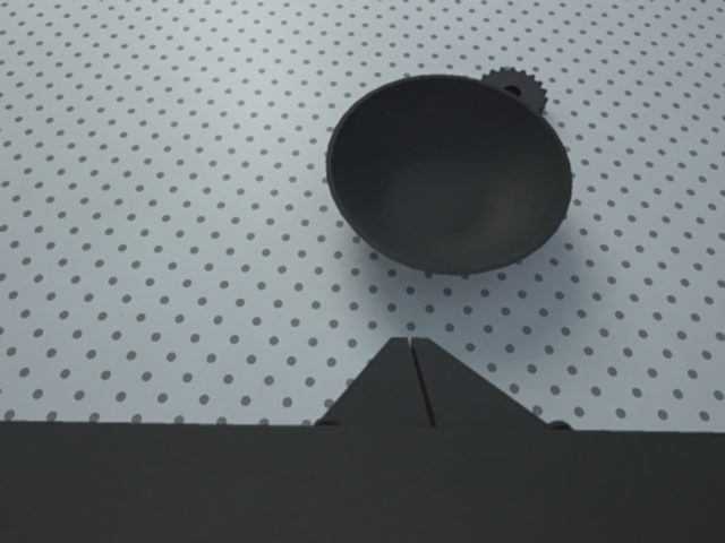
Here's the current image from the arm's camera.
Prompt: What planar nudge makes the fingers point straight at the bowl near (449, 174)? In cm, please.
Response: Right by 3.7 cm / up by 4.5 cm

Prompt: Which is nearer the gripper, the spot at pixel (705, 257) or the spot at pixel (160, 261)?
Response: The spot at pixel (160, 261)

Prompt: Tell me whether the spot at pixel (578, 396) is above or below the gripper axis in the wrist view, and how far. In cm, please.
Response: Down by 6.6 cm

